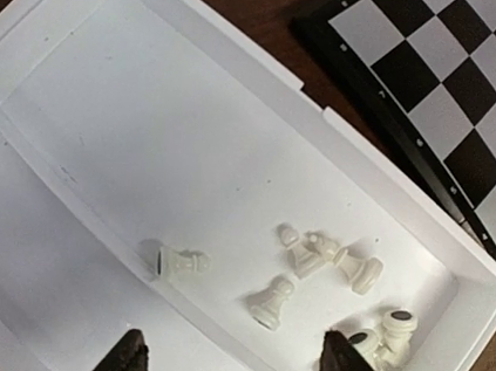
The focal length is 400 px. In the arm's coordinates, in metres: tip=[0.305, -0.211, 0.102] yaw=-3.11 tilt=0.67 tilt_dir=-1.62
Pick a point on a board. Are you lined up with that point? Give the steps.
Board: pixel (459, 43)
Spot straight below the gripper: (224, 301)
Offset right in the image: about 0.137 m
Offset up in the image: about 0.138 m
Image right, in the arm's axes = (cos(yaw), sin(yaw)) = (cos(-3.11), sin(-3.11)) = (-1.000, -0.032)
Image up, in the arm's axes = (-sin(yaw), cos(yaw)) = (0.032, -1.000)
Move = offset right * image right + offset up * image up = 0.137 * (-1.000, -0.032) + 0.138 * (0.032, -1.000) = (-0.133, -0.142) m
New position = tip + move = (0.305, -0.211) + (-0.133, -0.142) = (0.172, -0.353) m
Distance to move = sqrt((-0.133)^2 + (-0.142)^2) = 0.195 m
Lined up (within 0.02 m)? 0.195 >= 0.02, so no
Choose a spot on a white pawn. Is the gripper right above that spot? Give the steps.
White pawn: pixel (265, 310)
Spot straight below the gripper: (224, 301)
Offset right in the image: about 0.018 m
Offset up in the image: about -0.003 m
Image right, in the arm's axes = (cos(yaw), sin(yaw)) = (cos(-3.11), sin(-3.11)) = (-1.000, -0.032)
Image up, in the arm's axes = (-sin(yaw), cos(yaw)) = (0.032, -1.000)
Move = offset right * image right + offset up * image up = 0.018 * (-1.000, -0.032) + (-0.003) * (0.032, -1.000) = (-0.018, 0.002) m
New position = tip + move = (0.305, -0.211) + (-0.018, 0.002) = (0.287, -0.209) m
Distance to move = sqrt((-0.018)^2 + 0.002^2) = 0.018 m
Lined up (within 0.02 m)? 0.018 < 0.02, so yes
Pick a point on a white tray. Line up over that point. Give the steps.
White tray: pixel (111, 123)
Spot straight below the gripper: (224, 301)
Offset right in the image: about -0.057 m
Offset up in the image: about 0.087 m
Image right, in the arm's axes = (cos(yaw), sin(yaw)) = (cos(-3.11), sin(-3.11)) = (-1.000, -0.032)
Image up, in the arm's axes = (-sin(yaw), cos(yaw)) = (0.032, -1.000)
Move = offset right * image right + offset up * image up = -0.057 * (-1.000, -0.032) + 0.087 * (0.032, -1.000) = (0.060, -0.085) m
New position = tip + move = (0.305, -0.211) + (0.060, -0.085) = (0.365, -0.296) m
Distance to move = sqrt(0.060^2 + (-0.085)^2) = 0.104 m
Lined up to begin with (within 0.02 m)? 0.104 >= 0.02, so no
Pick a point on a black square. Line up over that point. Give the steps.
Black square: pixel (399, 0)
Spot straight below the gripper: (224, 301)
Offset right in the image: about 0.100 m
Offset up in the image: about 0.162 m
Image right, in the arm's axes = (cos(yaw), sin(yaw)) = (cos(-3.11), sin(-3.11)) = (-1.000, -0.032)
Image up, in the arm's axes = (-sin(yaw), cos(yaw)) = (0.032, -1.000)
Move = offset right * image right + offset up * image up = 0.100 * (-1.000, -0.032) + 0.162 * (0.032, -1.000) = (-0.095, -0.165) m
New position = tip + move = (0.305, -0.211) + (-0.095, -0.165) = (0.210, -0.376) m
Distance to move = sqrt((-0.095)^2 + (-0.165)^2) = 0.190 m
Lined up to begin with (within 0.02 m)? 0.190 >= 0.02, so no
